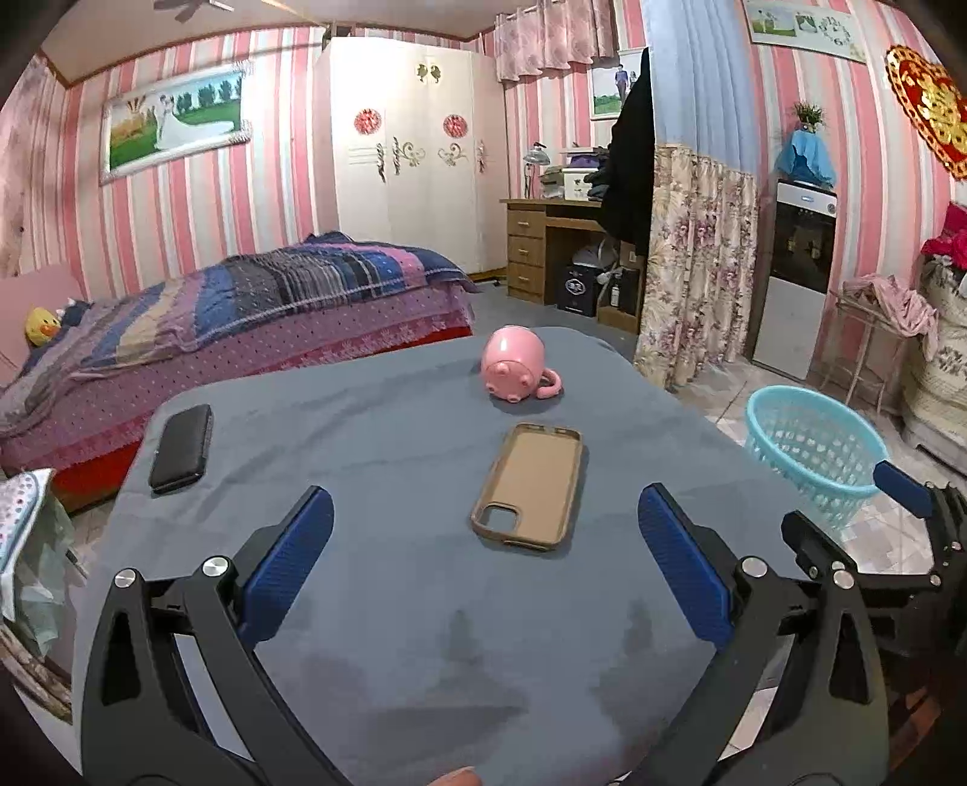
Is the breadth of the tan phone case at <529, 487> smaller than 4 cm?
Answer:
nope
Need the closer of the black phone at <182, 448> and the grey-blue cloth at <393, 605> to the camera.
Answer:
grey-blue cloth
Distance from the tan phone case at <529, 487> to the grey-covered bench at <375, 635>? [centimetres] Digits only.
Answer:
18.2
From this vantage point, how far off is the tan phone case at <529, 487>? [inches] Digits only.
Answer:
12.6
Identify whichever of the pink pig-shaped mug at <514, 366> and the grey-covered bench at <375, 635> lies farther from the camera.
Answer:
pink pig-shaped mug
